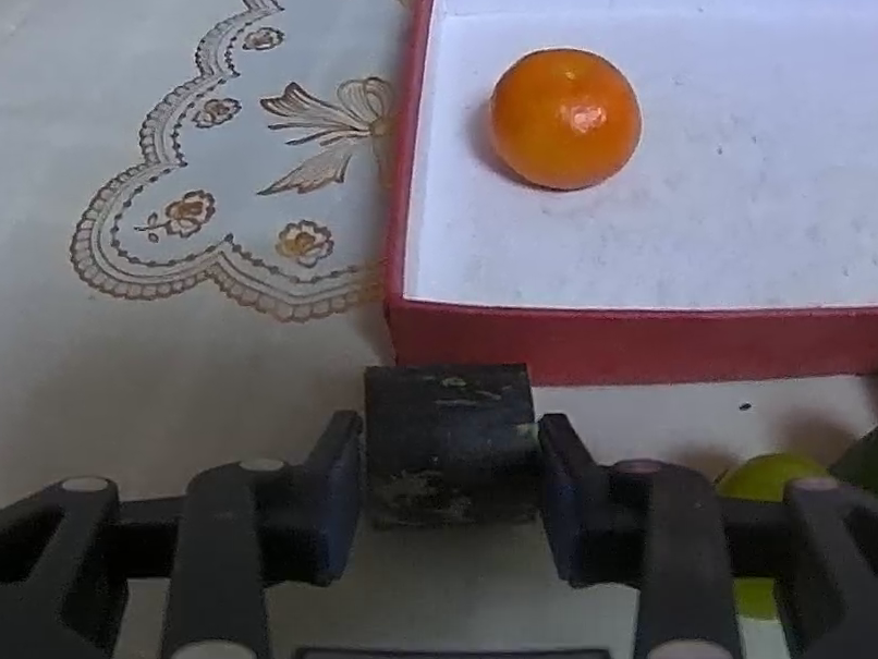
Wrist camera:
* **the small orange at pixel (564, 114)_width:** 1.7 in.
